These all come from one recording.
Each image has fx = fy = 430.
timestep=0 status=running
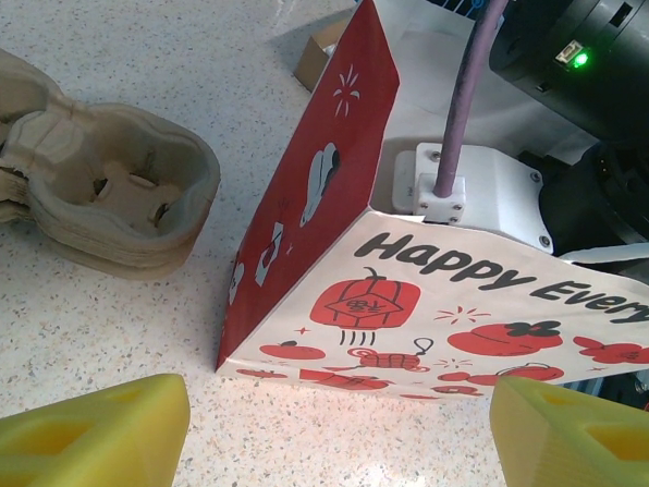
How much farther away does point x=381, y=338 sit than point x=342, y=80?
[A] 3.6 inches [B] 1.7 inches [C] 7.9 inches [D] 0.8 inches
B
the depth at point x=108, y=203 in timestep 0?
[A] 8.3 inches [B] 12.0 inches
B
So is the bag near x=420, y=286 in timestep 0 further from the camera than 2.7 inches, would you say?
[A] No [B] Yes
B
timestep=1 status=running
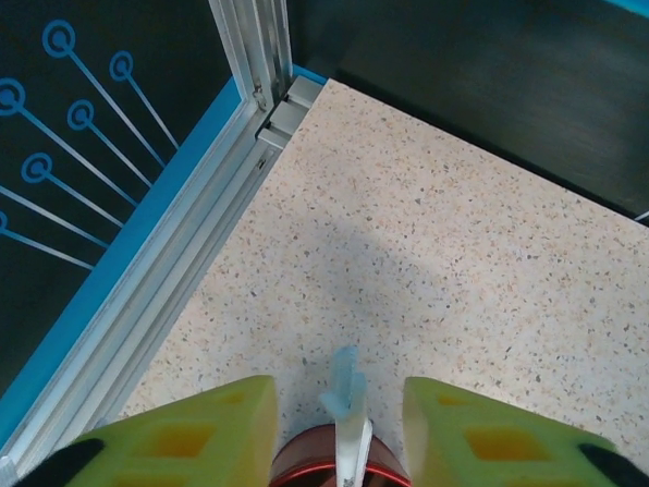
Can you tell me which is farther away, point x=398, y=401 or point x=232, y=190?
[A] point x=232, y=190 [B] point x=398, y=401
A
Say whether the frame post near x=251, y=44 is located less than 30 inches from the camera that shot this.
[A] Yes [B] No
A
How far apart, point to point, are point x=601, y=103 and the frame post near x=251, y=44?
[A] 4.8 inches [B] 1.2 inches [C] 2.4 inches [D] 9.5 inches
D
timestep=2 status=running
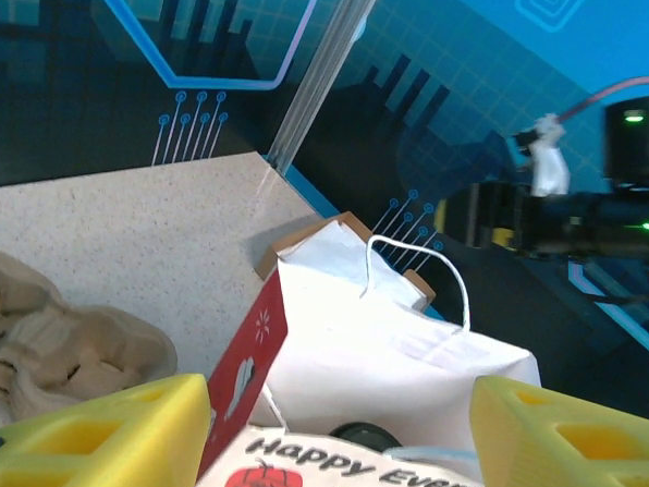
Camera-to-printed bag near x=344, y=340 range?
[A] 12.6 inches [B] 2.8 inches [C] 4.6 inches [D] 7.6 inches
A
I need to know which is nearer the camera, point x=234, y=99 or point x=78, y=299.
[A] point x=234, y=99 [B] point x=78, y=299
B
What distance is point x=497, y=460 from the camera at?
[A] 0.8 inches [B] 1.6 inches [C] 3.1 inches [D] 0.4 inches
C
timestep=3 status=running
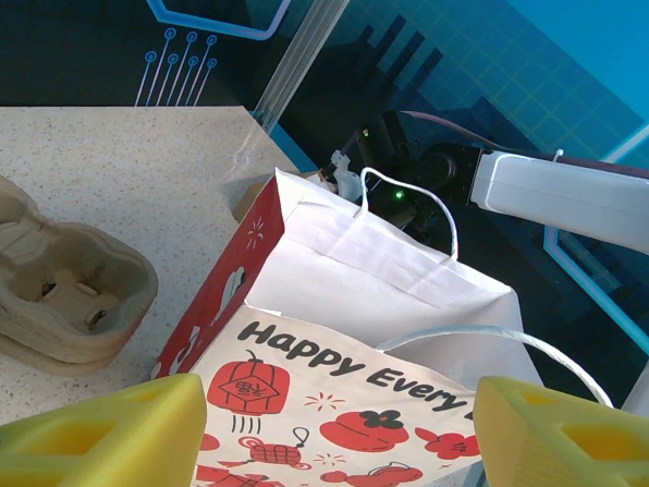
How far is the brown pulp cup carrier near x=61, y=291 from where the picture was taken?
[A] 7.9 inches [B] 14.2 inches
B
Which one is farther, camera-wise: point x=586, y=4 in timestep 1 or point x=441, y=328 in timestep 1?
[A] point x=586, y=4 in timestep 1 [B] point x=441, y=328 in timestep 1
B
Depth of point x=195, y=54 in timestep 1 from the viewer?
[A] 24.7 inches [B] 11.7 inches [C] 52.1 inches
B
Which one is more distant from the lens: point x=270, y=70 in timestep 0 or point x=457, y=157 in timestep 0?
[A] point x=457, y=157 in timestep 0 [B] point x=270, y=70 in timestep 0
B
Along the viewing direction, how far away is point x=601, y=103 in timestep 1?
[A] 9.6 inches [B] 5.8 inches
A
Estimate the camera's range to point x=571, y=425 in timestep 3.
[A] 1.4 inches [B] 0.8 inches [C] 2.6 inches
C
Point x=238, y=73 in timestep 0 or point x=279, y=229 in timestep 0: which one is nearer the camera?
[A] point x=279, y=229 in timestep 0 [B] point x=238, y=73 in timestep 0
A
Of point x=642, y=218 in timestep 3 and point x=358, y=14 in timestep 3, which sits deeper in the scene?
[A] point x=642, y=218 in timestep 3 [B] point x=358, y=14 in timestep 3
B
